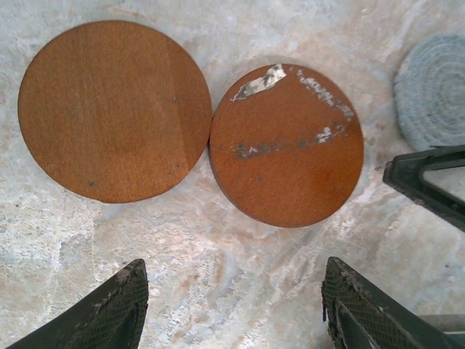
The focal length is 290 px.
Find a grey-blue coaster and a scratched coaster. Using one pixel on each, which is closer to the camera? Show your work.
Grey-blue coaster: pixel (430, 78), depth ~ 22.2 cm
Scratched coaster: pixel (286, 139), depth ~ 18.8 cm
Comparison: 18.8 < 22.2
Answer: scratched coaster
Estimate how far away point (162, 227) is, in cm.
17.9
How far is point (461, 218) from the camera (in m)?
0.133
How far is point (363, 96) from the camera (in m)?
0.216
